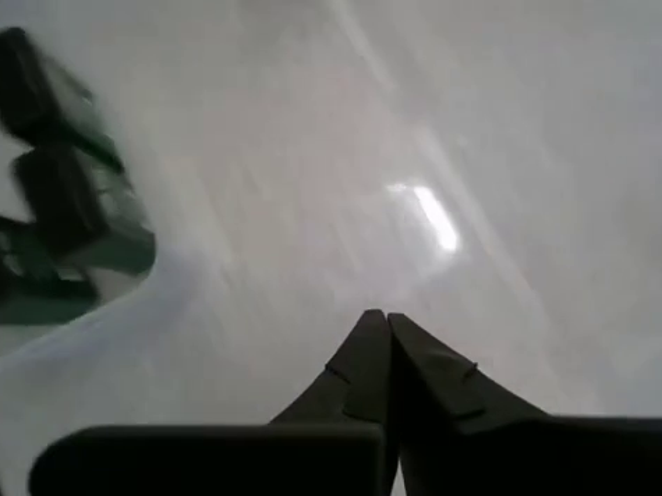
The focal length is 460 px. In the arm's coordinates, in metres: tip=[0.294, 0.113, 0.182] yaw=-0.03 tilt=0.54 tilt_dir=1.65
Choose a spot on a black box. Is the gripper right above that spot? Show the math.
Black box: at (0, 284)
Where the gripper would land: (378, 333)
Offset right in the picture ≈ -0.184 m
Offset up in the picture ≈ 0.022 m
Picture right, in the arm's axes = (cos(yaw), sin(yaw)) = (cos(-0.03), sin(-0.03)) = (1.000, -0.030)
Picture up, in the arm's axes = (-sin(yaw), cos(yaw)) = (0.030, 1.000)
Move = offset right × picture right + offset up × picture up = -0.184 × (1.000, -0.030) + 0.022 × (0.030, 1.000) = (-0.183, 0.028) m
Target = tip + move = (0.294, 0.113) + (-0.183, 0.028) = (0.111, 0.141) m
Length of the move = √((-0.183)² + 0.028²) = 0.185 m
Lined up (within 0.02 m)? 0.185 ≥ 0.02, so no
